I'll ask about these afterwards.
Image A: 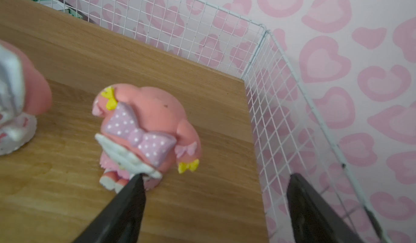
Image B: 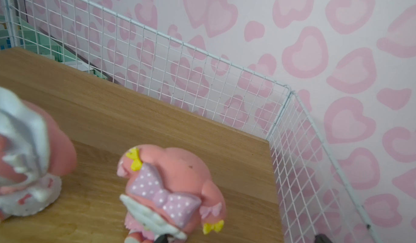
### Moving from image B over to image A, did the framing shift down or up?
down

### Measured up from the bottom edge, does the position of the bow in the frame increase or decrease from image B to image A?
increase

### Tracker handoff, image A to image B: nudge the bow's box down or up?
down

